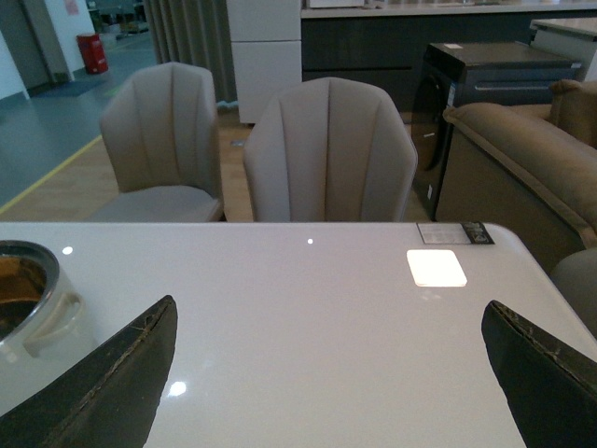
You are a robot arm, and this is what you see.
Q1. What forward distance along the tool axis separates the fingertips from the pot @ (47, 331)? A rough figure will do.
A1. 19 cm

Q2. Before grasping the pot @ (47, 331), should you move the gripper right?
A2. no

